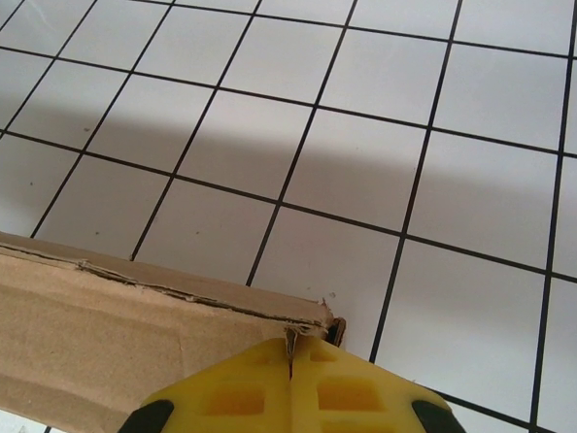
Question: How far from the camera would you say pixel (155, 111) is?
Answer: 14.5 inches

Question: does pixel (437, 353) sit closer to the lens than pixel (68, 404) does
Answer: no

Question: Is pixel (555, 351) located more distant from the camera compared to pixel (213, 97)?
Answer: no

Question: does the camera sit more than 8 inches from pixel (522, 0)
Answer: yes

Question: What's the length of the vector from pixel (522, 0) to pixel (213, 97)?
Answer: 12.1 inches

